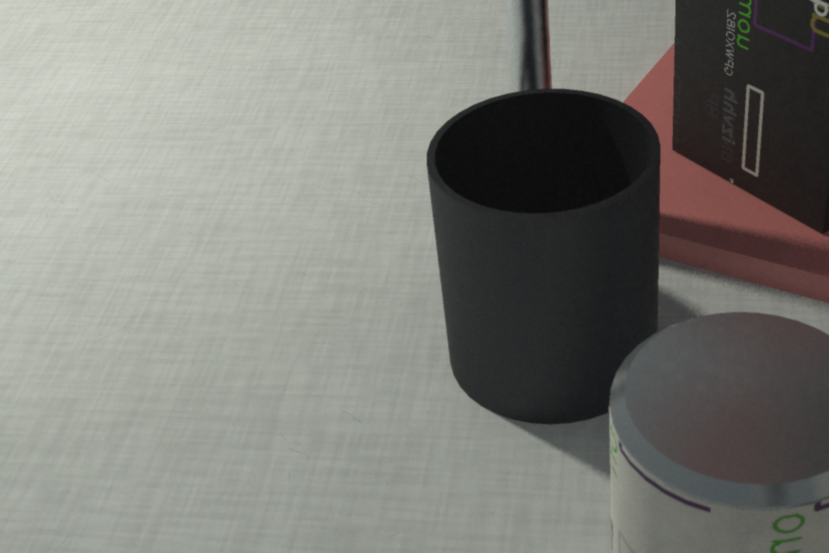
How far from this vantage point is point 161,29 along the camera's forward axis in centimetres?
79.3

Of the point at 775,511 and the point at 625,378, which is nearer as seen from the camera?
the point at 775,511

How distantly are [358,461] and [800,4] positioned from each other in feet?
0.80

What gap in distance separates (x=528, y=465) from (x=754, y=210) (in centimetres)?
16.8

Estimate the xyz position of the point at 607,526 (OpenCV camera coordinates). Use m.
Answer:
(0.068, 0.088, 0.460)

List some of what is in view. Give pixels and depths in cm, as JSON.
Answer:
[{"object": "mug", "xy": [547, 272], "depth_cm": 45.4}]

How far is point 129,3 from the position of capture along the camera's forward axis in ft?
2.71

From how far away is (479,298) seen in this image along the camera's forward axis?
47.4 centimetres

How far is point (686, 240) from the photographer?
1.836 feet

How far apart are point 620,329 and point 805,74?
133 millimetres

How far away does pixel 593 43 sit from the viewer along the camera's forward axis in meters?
0.72

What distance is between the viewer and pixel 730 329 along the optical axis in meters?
0.37

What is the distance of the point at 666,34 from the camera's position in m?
0.72

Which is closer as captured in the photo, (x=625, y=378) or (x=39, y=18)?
(x=625, y=378)

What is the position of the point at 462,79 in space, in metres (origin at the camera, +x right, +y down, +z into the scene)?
(0.026, -0.107, 0.710)

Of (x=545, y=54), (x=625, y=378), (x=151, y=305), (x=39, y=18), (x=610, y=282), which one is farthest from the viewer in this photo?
(x=39, y=18)

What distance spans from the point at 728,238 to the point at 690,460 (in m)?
0.24

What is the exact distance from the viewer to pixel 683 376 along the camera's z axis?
35.8 centimetres
